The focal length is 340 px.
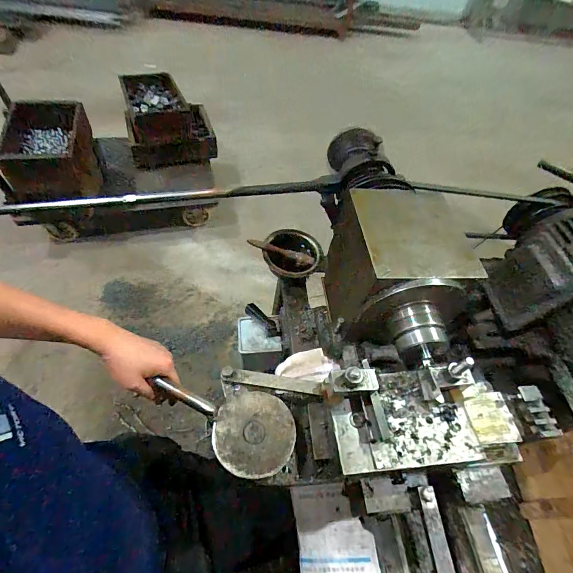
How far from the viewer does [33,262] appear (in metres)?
1.534

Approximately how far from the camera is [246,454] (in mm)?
402

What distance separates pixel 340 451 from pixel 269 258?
0.444 meters

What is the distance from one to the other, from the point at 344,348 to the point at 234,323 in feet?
3.383

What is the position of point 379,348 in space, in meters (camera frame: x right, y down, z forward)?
(0.158, 0.105, 0.580)

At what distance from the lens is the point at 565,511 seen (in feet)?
1.572

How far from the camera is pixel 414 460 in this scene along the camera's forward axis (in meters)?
0.393

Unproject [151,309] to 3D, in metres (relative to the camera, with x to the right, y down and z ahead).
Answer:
(-0.613, 0.103, 1.541)

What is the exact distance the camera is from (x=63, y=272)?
5.078 feet

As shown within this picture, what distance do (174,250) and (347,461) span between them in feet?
4.997

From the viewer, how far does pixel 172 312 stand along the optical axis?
152.7cm

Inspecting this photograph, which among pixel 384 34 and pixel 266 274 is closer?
pixel 384 34

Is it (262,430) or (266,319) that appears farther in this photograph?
(266,319)

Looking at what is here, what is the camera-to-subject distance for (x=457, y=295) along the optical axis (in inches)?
26.05

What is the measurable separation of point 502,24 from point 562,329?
0.471m

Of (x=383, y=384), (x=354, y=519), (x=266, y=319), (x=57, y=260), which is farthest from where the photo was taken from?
(x=57, y=260)

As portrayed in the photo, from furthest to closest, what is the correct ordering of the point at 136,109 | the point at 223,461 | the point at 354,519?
the point at 136,109 → the point at 354,519 → the point at 223,461

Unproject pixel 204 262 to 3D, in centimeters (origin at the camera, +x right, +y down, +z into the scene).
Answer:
(-41.0, -12.1, 170.6)

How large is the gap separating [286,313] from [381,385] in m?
0.345

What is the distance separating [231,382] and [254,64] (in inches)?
14.66

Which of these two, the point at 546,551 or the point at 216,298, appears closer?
the point at 546,551

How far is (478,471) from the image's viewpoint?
449 millimetres

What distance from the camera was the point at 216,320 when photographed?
60.21 inches
